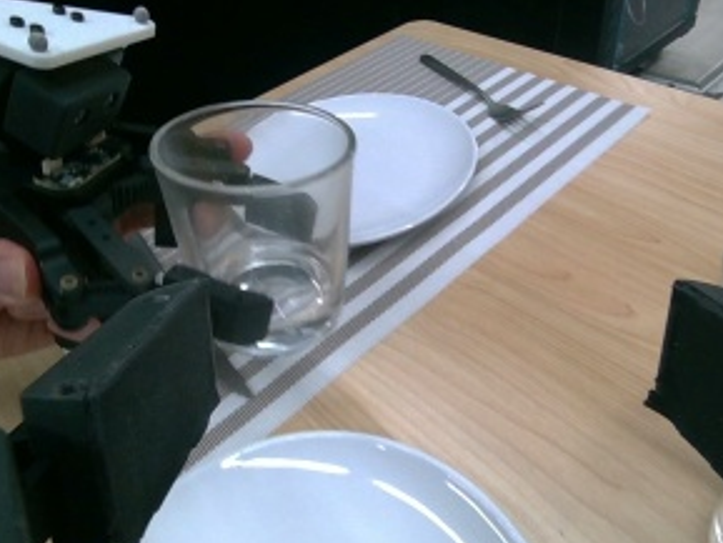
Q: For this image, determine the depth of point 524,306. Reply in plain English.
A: Approximately 31.7 centimetres.
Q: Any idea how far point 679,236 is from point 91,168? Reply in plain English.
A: About 33.0 centimetres, straight-line.
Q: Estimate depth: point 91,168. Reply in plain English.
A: 22.5 centimetres from the camera.
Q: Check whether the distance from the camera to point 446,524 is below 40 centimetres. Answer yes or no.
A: Yes.
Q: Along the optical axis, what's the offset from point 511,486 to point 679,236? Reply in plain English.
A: by 8.9 centimetres
